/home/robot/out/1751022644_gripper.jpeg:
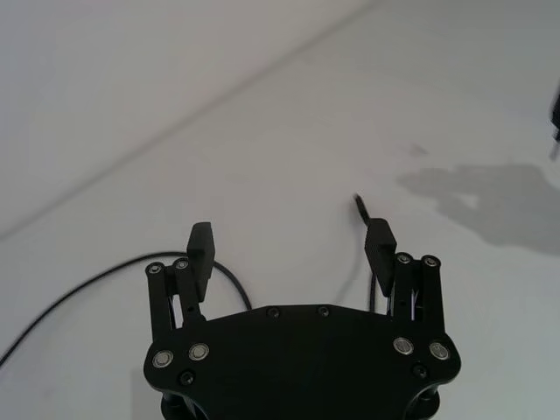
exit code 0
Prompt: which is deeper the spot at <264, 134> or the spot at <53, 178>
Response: The spot at <264, 134>

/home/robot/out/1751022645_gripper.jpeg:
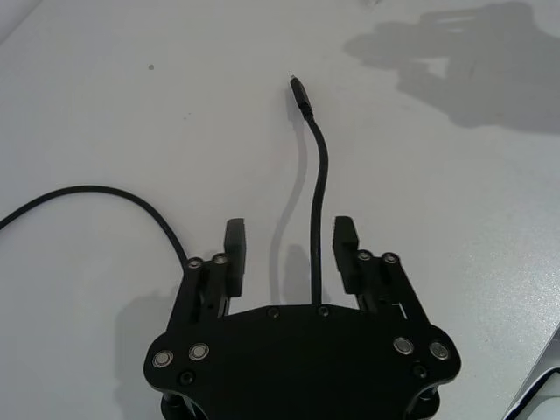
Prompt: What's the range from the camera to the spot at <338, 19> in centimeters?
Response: About 29.3 centimetres

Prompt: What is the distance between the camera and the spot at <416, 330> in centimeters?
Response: About 10.4 centimetres

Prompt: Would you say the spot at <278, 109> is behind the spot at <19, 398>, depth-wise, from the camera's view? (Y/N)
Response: Y

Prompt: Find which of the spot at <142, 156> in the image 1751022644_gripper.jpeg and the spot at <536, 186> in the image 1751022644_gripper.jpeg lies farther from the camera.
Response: The spot at <142, 156> in the image 1751022644_gripper.jpeg

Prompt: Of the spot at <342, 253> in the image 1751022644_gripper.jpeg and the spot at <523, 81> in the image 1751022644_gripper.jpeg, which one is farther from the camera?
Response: The spot at <523, 81> in the image 1751022644_gripper.jpeg

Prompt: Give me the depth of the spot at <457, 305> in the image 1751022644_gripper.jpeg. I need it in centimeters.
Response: About 27.5 centimetres

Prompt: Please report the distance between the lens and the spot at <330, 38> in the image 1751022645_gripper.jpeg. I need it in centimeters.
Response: About 28.5 centimetres

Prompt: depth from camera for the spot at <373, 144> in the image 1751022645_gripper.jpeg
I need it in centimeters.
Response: About 24.4 centimetres

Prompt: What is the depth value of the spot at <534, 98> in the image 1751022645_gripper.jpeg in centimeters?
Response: About 25.3 centimetres

